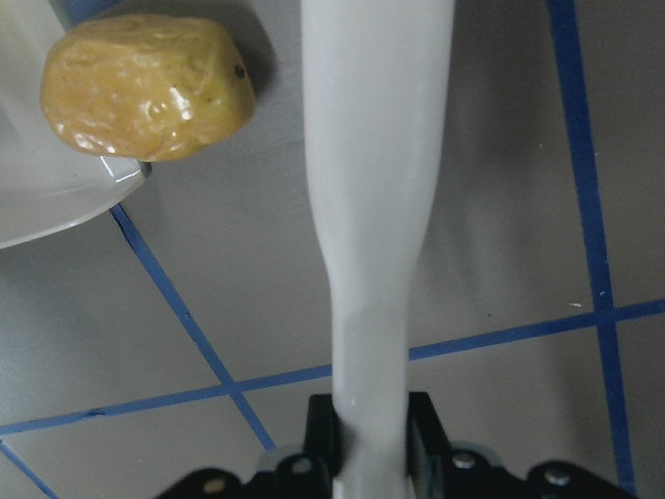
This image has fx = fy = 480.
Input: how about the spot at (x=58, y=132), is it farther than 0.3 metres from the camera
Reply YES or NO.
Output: NO
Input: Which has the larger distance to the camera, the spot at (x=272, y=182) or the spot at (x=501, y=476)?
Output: the spot at (x=272, y=182)
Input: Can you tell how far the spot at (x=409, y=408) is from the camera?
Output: about 0.146 metres
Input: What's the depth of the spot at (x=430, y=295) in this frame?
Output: about 0.271 metres
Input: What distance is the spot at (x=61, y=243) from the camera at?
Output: about 0.284 metres
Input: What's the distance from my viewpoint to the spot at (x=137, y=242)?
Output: about 0.278 metres
